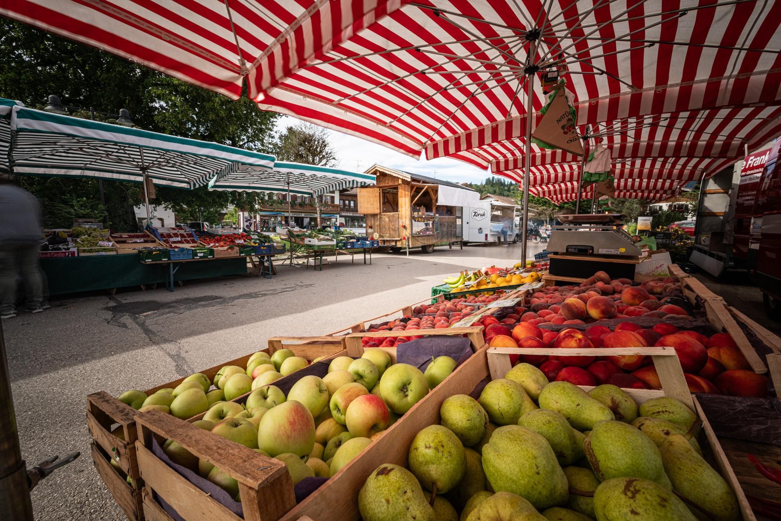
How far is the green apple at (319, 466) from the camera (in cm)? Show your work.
Edges: (309, 456), (324, 477)
True size ~ 3.4 cm
Size in pixels = sqrt((324 - 309)**2 + (477 - 456)**2) = 26 px
Focal length ~ 300 px
Depth = focal length * true size / size in pixels = 300 * 3.4 / 26 = 39.2 cm
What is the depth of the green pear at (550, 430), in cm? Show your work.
Edges: (530, 410), (581, 458)
True size ~ 8.7 cm
Size in pixels = sqrt((581 - 530)**2 + (458 - 410)**2) = 70 px
Depth = focal length * true size / size in pixels = 300 * 8.7 / 70 = 37.3 cm
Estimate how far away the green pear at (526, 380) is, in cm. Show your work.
Edges: (507, 372), (538, 397)
True size ~ 6.6 cm
Size in pixels = sqrt((538 - 507)**2 + (397 - 372)**2) = 40 px
Depth = focal length * true size / size in pixels = 300 * 6.6 / 40 = 49.5 cm
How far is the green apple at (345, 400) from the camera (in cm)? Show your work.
Edges: (360, 383), (333, 418)
True size ~ 7.2 cm
Size in pixels = sqrt((360 - 333)**2 + (418 - 383)**2) = 44 px
Depth = focal length * true size / size in pixels = 300 * 7.2 / 44 = 49.1 cm
